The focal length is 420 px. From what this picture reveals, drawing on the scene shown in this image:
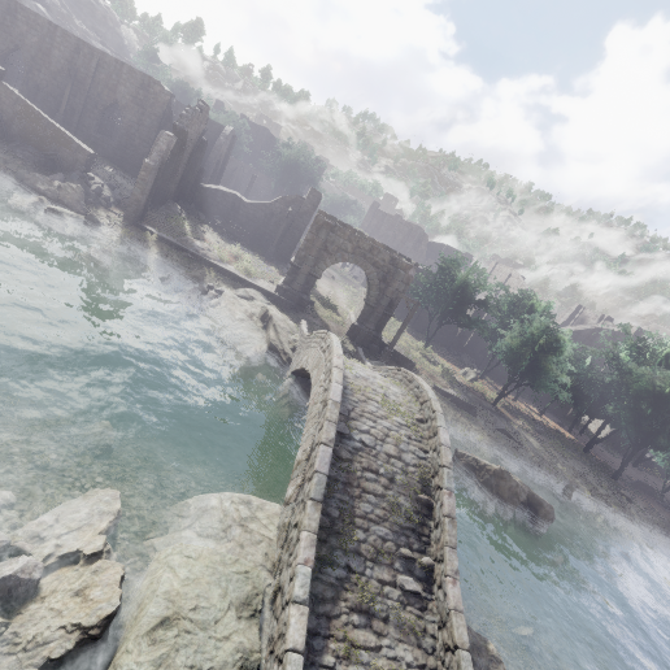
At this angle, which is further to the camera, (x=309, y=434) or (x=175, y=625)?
(x=309, y=434)

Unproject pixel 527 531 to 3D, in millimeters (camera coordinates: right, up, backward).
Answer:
(10139, -10380, -22192)

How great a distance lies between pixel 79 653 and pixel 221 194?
113 ft

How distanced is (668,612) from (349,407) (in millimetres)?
25364

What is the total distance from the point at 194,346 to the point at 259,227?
19.9 metres

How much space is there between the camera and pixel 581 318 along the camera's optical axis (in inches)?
2325

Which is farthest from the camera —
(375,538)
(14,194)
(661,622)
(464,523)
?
(661,622)

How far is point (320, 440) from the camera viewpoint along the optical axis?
10508 mm

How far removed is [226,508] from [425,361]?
2572 cm

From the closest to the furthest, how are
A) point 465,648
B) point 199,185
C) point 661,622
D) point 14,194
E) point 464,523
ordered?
point 465,648 → point 464,523 → point 14,194 → point 661,622 → point 199,185

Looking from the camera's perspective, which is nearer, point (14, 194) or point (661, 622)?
point (14, 194)

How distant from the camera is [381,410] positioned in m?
13.4

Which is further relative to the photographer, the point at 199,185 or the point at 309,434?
the point at 199,185

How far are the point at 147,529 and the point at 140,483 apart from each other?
1547 mm

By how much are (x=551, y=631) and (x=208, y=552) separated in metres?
14.1

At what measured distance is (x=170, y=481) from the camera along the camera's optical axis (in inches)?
456

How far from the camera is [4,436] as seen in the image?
9804mm

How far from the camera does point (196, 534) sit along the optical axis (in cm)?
964

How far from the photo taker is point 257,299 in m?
25.5

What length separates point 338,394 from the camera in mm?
11717

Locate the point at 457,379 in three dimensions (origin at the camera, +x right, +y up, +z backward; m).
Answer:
(10.25, -3.76, -35.29)

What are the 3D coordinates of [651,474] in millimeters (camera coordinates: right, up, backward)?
(38630, -17092, -52127)

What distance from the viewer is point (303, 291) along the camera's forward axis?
27821mm
